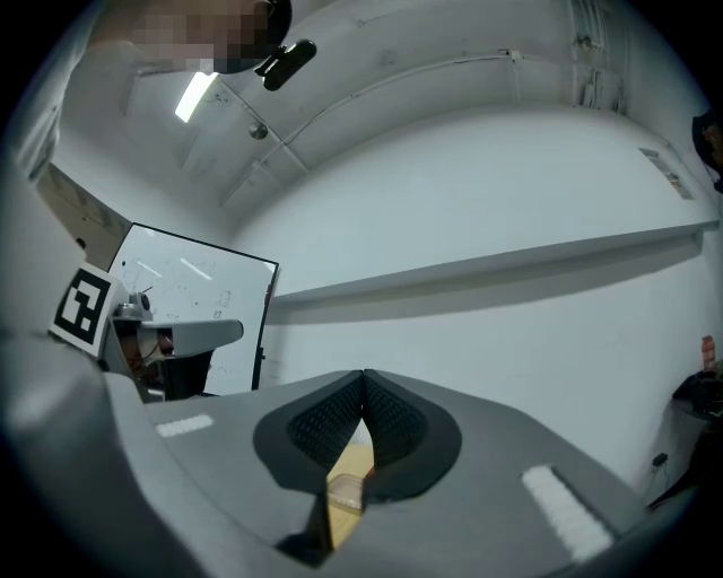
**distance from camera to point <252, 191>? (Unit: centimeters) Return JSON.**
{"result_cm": 207.6}

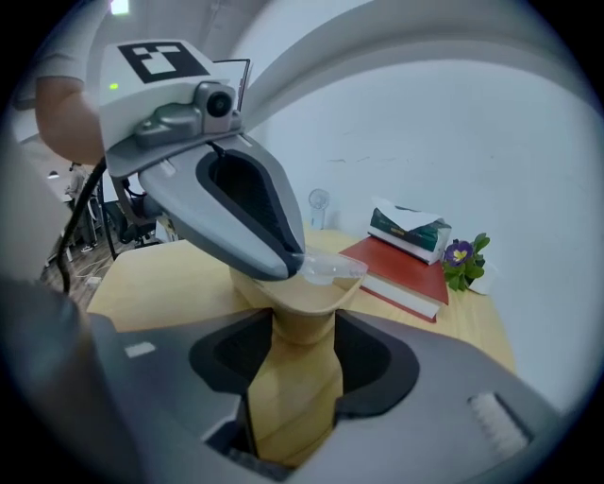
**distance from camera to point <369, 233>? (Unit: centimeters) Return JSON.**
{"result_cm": 33.1}

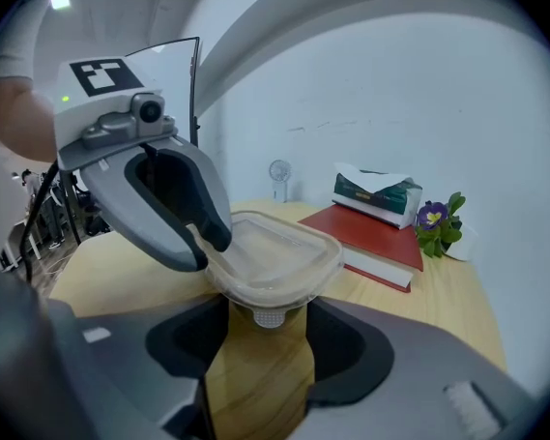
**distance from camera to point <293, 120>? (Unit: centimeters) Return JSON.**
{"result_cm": 44.7}

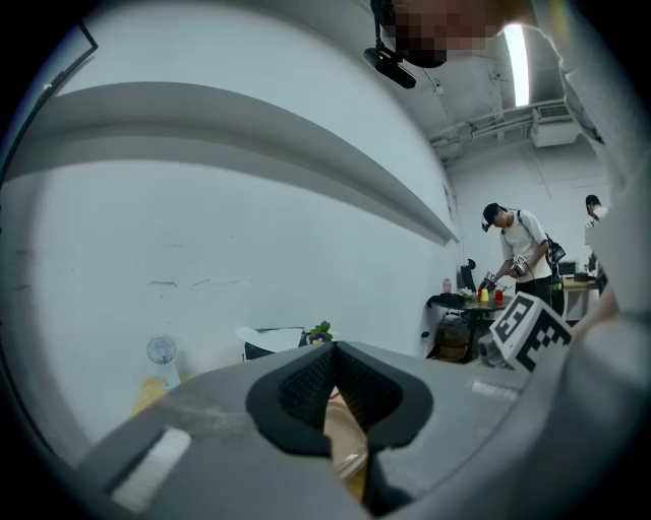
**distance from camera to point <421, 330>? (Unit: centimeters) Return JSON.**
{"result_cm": 119.9}

